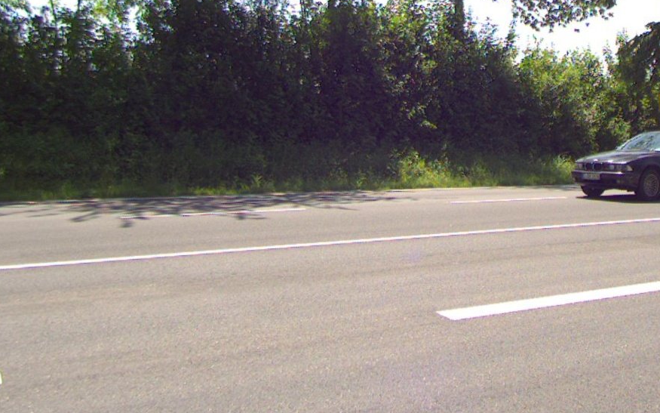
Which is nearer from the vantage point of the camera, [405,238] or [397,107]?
[405,238]

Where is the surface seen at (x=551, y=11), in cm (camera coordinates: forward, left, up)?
(2405, -747, 628)

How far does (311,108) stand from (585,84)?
14.3 meters

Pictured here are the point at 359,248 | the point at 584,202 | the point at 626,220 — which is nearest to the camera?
the point at 359,248

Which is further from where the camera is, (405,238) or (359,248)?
(405,238)

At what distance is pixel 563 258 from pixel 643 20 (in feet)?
75.7

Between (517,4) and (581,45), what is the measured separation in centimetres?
822

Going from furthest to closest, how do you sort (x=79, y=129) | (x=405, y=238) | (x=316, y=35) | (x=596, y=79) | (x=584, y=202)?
(x=596, y=79) > (x=316, y=35) > (x=79, y=129) > (x=584, y=202) > (x=405, y=238)

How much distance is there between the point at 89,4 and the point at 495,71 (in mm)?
13254

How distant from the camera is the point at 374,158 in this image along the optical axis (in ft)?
71.5

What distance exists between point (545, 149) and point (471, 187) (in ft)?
35.5

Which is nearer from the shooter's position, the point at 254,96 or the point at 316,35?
the point at 254,96

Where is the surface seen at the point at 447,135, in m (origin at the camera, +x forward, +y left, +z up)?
(24.66, -3.97, 2.28)

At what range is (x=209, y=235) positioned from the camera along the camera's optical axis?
9096mm

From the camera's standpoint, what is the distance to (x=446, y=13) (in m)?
27.0

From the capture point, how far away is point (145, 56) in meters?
20.5

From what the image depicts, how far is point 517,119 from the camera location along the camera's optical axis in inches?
1071

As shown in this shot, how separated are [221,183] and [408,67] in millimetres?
9931

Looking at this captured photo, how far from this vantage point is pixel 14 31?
62.3ft

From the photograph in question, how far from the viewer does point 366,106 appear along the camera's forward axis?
23.3 metres

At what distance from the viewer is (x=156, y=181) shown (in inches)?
640

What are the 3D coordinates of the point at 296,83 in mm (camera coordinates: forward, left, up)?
(21449, 936, 3422)

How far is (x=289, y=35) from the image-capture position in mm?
22789
